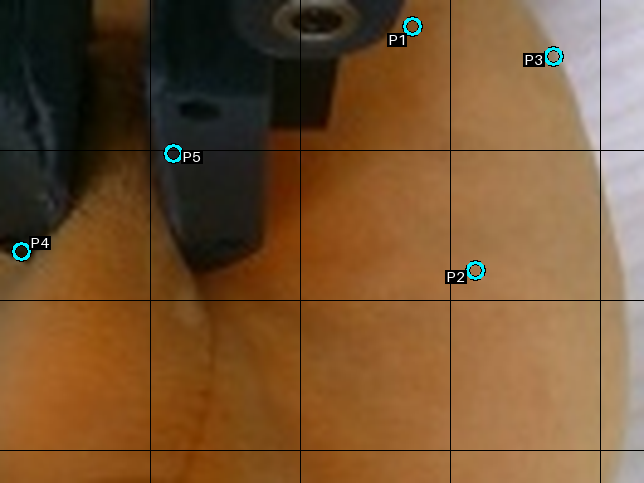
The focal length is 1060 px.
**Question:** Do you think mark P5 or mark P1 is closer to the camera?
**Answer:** Mark P5

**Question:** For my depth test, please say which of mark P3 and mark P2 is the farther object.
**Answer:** Mark P3

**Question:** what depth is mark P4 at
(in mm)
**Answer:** 104 millimetres

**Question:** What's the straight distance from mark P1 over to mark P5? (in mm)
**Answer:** 53 millimetres

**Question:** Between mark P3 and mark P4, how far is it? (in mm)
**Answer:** 80 millimetres

